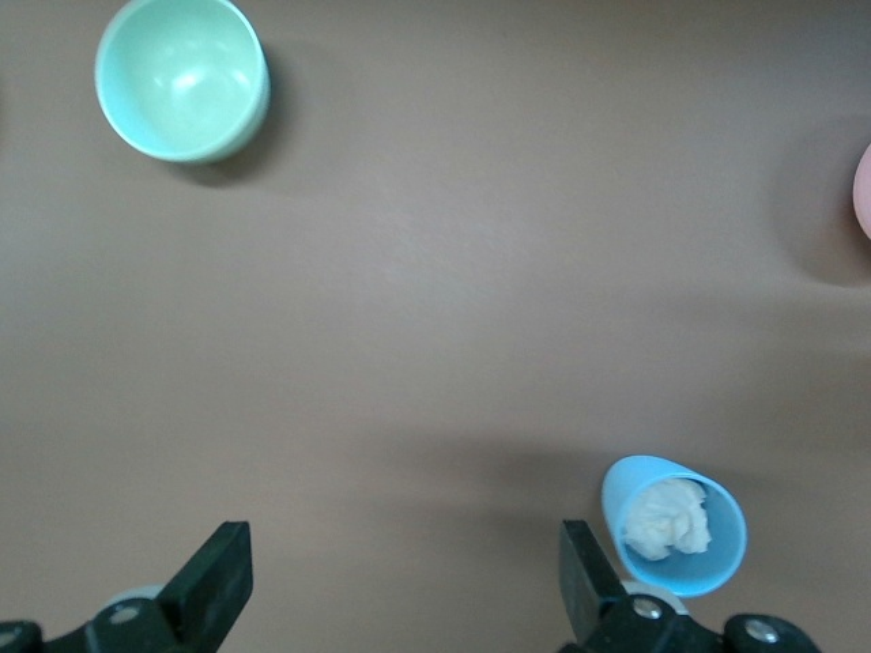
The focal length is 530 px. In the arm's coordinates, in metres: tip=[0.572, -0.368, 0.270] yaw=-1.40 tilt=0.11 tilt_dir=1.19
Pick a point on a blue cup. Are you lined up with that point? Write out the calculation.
Blue cup: pixel (687, 574)
Spot straight below the gripper: (460, 397)
Gap right in the picture ~ 0.156 m
Gap up in the picture ~ -0.111 m
Picture right, in the arm's axes = (cos(yaw), sin(yaw)) = (cos(-1.40), sin(-1.40)) = (0.170, -0.985)
Picture up, in the arm's axes = (-sin(yaw), cos(yaw)) = (0.985, 0.170)
Move = gap right * picture right + gap up * picture up = 0.156 * (0.170, -0.985) + (-0.111) * (0.985, 0.170) = (-0.083, -0.173) m
Goal = tip + move = (0.572, -0.368) + (-0.083, -0.173) = (0.489, -0.541) m
Distance to move = sqrt((-0.083)**2 + (-0.173)**2) = 0.192 m
Lined up (within 0.02 m)? 0.192 >= 0.02, so no
